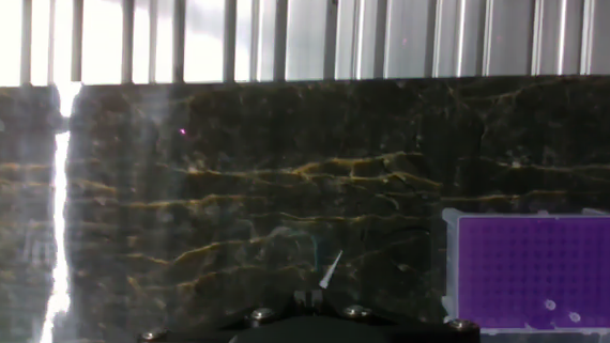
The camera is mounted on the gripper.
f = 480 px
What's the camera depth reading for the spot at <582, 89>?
36.7 cm.

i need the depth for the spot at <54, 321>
38.9 cm.

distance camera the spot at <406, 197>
37.5 cm.

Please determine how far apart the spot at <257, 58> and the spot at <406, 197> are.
15.8 cm.

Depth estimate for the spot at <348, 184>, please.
37.5 cm.

